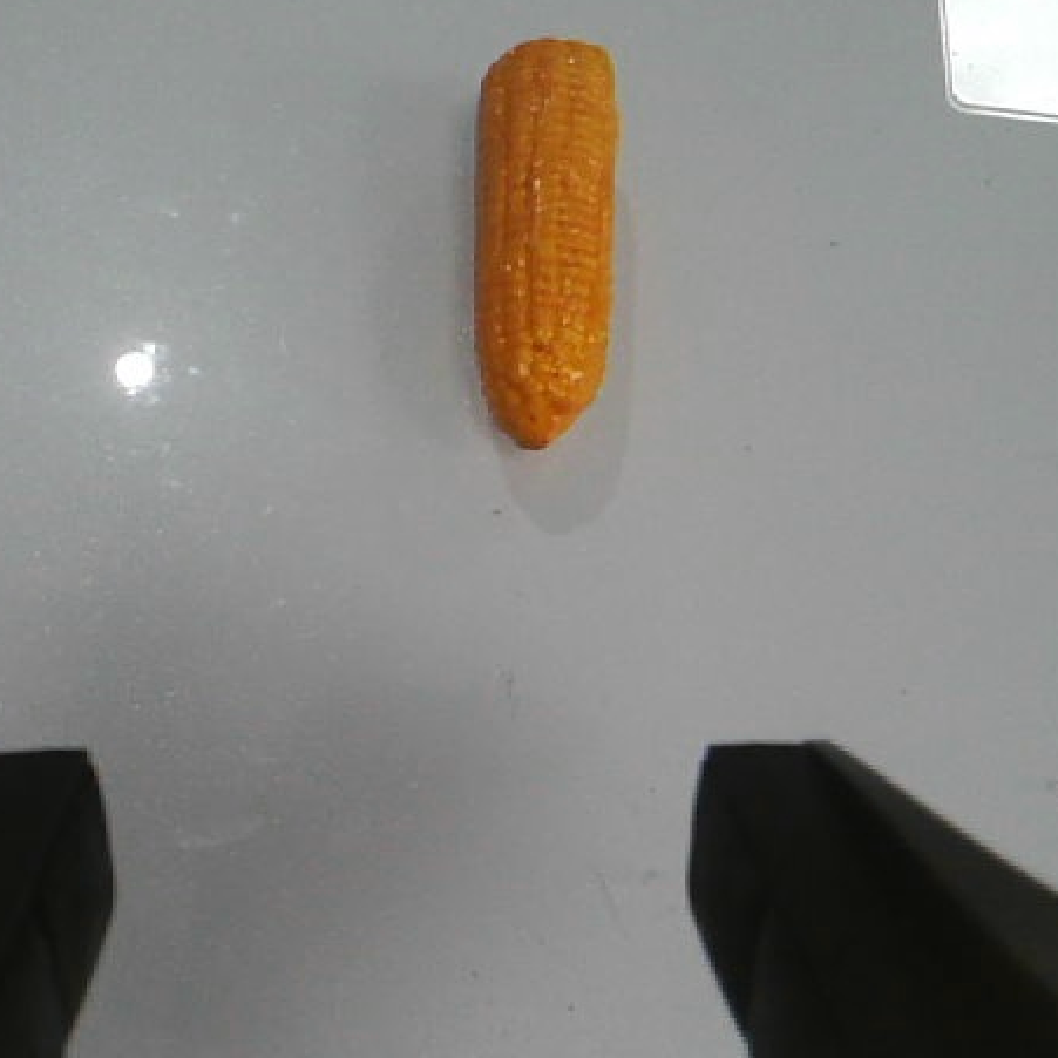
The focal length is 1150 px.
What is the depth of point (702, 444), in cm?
34.9
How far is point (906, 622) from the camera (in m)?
0.328
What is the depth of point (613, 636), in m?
0.324
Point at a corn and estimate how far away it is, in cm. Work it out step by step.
Pixel: (550, 118)
Endpoints: (478, 243), (612, 244)
Apparent size = sqrt((612 - 478)^2 + (244 - 243)^2) = 134 px
True size: about 3.9 cm
Distance = focal length * true size / apparent size = 1150 * 3.9 / 134 = 33.5 cm
